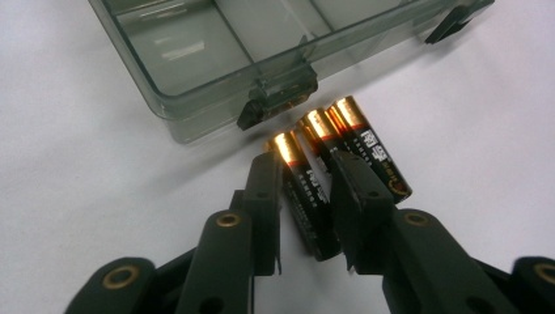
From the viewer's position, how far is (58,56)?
0.109m

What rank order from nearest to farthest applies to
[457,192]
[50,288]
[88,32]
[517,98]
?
[50,288], [88,32], [457,192], [517,98]

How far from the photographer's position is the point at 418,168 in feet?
0.450

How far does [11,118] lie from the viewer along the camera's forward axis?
0.100 metres

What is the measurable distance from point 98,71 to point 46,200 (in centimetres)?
5.2

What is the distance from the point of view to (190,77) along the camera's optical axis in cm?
12.0

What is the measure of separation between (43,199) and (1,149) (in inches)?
0.89

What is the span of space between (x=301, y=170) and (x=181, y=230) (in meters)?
0.049

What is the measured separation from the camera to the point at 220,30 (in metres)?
0.129

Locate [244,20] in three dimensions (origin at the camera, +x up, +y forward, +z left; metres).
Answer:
(0.056, 0.116, 0.014)

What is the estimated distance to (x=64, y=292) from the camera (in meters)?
0.090

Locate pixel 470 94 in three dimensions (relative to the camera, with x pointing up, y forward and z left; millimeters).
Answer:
(36, 160, -110)

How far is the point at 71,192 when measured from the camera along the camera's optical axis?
0.321 feet

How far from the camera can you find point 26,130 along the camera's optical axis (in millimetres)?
100

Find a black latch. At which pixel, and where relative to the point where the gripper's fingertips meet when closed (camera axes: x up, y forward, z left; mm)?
(272, 104), offset (25, -20, 11)

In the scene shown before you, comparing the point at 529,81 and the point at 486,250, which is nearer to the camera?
the point at 486,250

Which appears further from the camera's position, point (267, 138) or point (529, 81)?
point (529, 81)

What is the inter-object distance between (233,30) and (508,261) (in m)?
0.170
